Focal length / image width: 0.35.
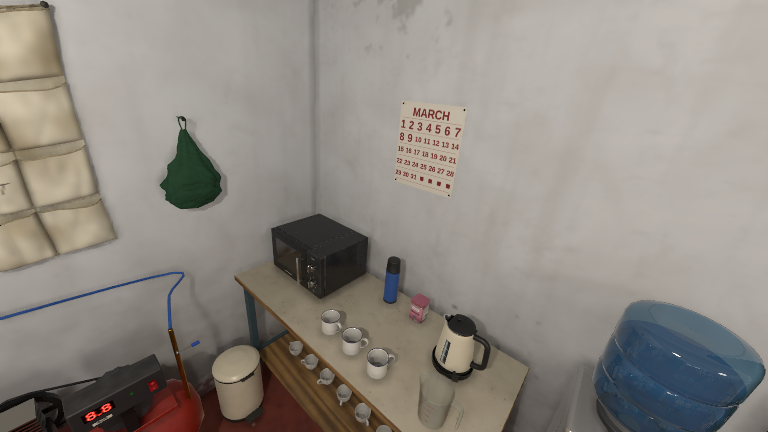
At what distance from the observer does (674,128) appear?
2.680 ft

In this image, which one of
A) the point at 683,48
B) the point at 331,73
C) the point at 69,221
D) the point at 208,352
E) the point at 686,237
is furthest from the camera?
the point at 208,352

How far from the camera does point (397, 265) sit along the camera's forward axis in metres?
1.474

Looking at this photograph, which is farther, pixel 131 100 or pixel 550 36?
pixel 131 100

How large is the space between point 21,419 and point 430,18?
2.069m

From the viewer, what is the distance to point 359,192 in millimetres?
1728

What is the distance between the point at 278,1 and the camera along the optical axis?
1.446 metres

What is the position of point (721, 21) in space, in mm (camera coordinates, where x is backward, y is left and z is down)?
(-718, -847, -488)

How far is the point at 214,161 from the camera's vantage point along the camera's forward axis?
145.3 cm

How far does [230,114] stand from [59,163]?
655 mm

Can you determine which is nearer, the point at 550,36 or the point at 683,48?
the point at 683,48

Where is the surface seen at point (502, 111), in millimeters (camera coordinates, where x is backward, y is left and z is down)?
(-1099, -455, -401)

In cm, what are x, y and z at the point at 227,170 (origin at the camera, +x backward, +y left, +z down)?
(-151.6, 82.9, -24.1)

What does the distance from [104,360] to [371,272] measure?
137.8 cm

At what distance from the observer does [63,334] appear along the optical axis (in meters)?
1.216

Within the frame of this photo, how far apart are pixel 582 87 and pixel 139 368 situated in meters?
1.878

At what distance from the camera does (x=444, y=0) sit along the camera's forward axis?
1133 millimetres

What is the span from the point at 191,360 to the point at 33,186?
1.193 metres

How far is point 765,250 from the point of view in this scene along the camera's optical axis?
0.765 m

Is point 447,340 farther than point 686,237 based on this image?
Yes

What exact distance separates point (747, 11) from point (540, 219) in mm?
711

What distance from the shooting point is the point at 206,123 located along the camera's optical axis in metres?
1.373

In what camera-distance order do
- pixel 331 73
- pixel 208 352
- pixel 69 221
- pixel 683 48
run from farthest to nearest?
pixel 208 352 → pixel 331 73 → pixel 69 221 → pixel 683 48
